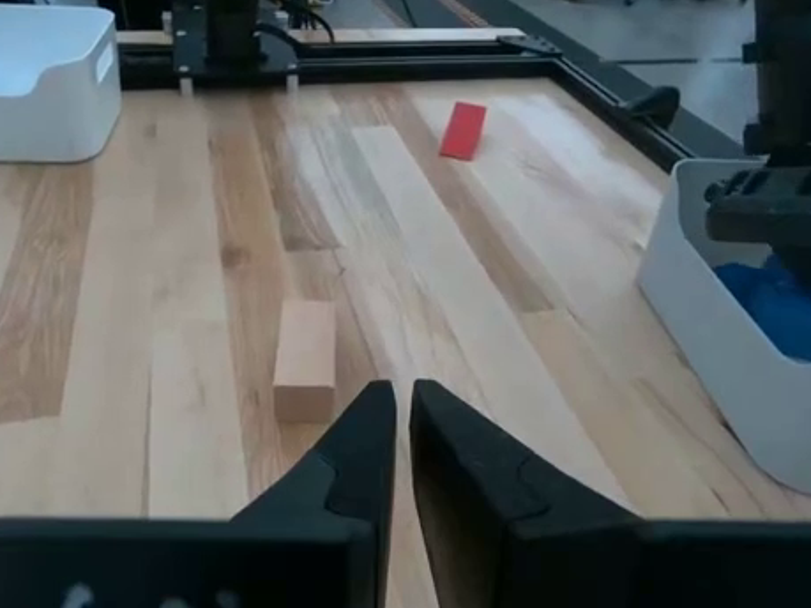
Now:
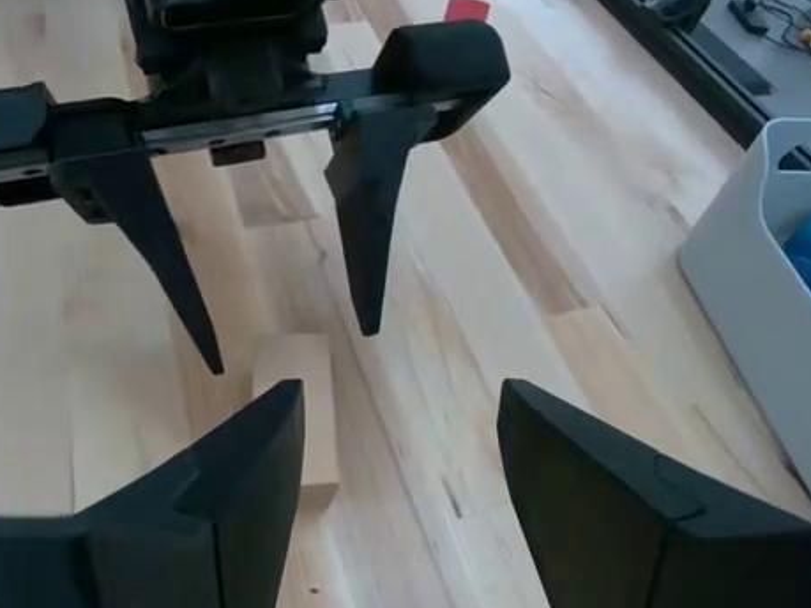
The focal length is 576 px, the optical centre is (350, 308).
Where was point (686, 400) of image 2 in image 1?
[635, 374]
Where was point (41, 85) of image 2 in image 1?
moved
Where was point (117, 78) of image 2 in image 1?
[203, 162]
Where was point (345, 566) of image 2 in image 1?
hidden
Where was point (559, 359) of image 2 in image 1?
[526, 342]
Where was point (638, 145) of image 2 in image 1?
[611, 203]
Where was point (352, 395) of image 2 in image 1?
[357, 356]
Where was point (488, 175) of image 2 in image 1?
[480, 222]
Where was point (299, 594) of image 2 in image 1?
hidden
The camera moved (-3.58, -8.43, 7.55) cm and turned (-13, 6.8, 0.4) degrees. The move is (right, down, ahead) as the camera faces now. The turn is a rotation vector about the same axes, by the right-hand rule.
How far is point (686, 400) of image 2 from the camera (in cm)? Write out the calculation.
Same point in image 1: (635, 374)
Lens distortion: small
Without the rotation = (635, 374) rotated by (13, -6.8, -0.4) degrees = (554, 241)
Disparity in y = 241 - 400 = -159 px
Pixels from centre = 241 - 308 = -67 px
Depth = (focal length · move down - pixels from centre · move ahead) / disparity = (576 · (-8.43) - (-67) · 7.55) / (-159) = (-4855.68 - (-505.85)) / (-159) = -4349.83 / (-159) = 27.4 cm
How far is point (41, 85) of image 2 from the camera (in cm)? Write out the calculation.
Same point in image 1: it moved, so can't triangulate
Estimated depth ≈ 16.5 cm
